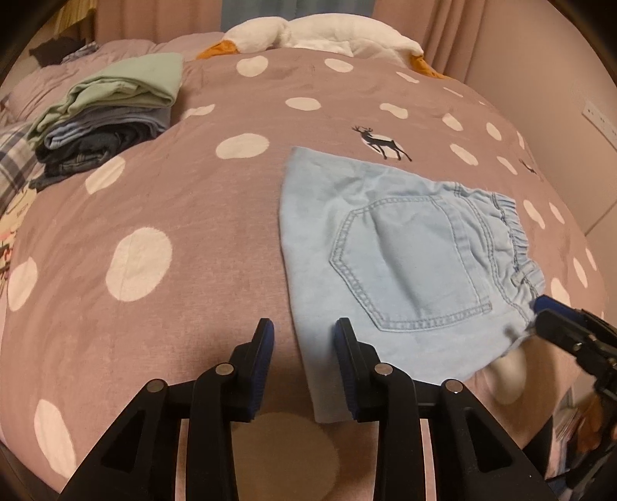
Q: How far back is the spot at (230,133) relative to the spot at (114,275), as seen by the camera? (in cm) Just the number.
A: 13.2
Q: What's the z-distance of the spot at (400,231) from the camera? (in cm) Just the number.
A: 16.5
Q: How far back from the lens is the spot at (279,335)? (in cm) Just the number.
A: 14.5
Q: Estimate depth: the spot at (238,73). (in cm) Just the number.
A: 36.6
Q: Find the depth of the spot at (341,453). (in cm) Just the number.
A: 10.6
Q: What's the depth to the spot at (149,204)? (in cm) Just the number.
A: 19.7
